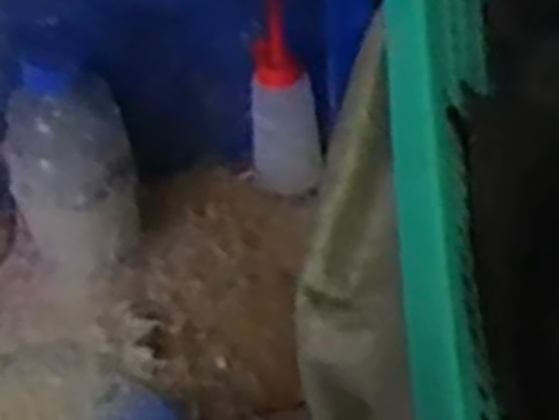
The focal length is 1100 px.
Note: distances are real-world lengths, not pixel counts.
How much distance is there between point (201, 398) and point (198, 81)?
26.6 centimetres

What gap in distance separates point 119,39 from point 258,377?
0.270 meters

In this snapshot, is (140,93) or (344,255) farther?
(140,93)

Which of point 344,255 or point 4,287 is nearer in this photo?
point 344,255

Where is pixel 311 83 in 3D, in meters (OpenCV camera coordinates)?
(0.023, -0.089, 0.776)

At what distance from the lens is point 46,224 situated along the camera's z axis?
0.778 metres

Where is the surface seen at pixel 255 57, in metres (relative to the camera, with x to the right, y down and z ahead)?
(-0.018, -0.111, 0.801)

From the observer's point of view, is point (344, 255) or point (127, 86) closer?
point (344, 255)

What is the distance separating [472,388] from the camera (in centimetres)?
45.0

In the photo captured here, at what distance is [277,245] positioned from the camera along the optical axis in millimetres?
819

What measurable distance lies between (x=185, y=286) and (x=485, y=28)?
0.285 metres

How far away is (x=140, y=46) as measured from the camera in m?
0.818

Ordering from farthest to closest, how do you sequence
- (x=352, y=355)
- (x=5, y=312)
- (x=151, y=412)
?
(x=5, y=312) > (x=151, y=412) > (x=352, y=355)

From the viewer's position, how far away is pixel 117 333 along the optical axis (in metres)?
0.765

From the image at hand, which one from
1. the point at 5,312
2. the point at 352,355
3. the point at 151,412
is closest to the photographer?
the point at 352,355

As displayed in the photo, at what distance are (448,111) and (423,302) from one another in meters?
0.120

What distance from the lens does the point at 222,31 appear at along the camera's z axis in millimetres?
816

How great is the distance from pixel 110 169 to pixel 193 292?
0.114m

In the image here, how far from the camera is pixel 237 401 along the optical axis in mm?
721

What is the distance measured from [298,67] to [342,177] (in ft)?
0.445

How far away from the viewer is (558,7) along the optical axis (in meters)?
0.643

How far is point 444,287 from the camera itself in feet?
1.524

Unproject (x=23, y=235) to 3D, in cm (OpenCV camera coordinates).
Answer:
(-18.9, 1.9, 80.1)
